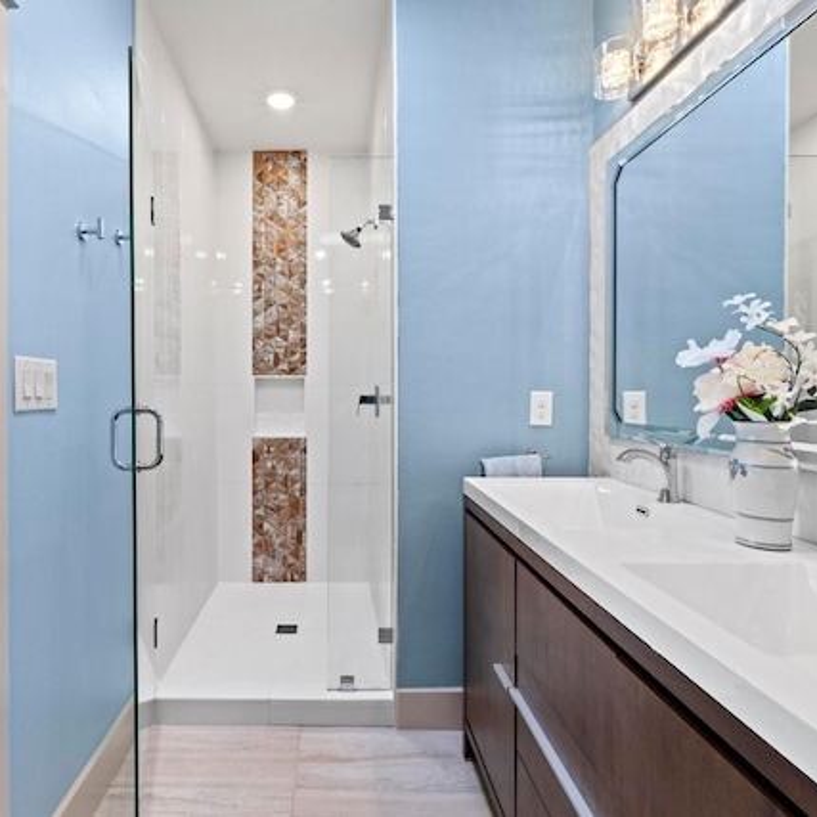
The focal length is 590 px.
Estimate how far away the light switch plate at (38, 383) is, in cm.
137.2
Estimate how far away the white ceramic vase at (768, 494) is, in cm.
112.4
